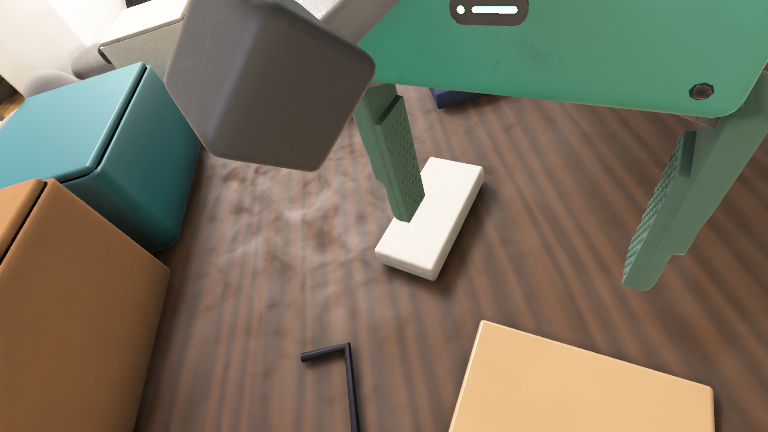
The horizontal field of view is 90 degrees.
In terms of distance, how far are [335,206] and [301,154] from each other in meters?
0.37

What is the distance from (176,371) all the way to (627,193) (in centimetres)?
44.5

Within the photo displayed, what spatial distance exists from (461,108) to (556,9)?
1.372 feet

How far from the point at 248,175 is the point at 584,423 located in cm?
43.9

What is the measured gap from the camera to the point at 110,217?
0.40m

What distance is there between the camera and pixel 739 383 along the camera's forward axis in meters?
0.25

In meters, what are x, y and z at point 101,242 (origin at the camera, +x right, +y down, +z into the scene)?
(-0.251, 0.024, 0.341)

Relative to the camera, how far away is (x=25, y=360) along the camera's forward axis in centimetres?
25.4

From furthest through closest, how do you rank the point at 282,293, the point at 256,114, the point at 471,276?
the point at 282,293 > the point at 471,276 > the point at 256,114

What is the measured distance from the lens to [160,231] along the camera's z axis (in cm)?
43.1

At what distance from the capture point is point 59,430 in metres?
0.26

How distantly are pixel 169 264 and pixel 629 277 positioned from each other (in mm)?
441

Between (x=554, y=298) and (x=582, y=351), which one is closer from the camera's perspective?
(x=582, y=351)

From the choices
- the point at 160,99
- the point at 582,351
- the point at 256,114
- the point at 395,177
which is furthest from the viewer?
the point at 160,99

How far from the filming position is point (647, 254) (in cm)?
14.7

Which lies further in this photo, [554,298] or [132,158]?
[132,158]

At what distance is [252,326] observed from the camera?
0.36m

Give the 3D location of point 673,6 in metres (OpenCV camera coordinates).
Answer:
(0.056, -0.041, 0.074)

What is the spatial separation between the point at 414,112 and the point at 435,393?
1.133ft

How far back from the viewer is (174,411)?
0.33 meters

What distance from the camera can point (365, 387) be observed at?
0.992 ft

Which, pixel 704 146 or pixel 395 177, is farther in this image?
pixel 395 177

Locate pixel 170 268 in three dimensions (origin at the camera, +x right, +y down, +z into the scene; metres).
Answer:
(-0.239, 0.059, 0.430)
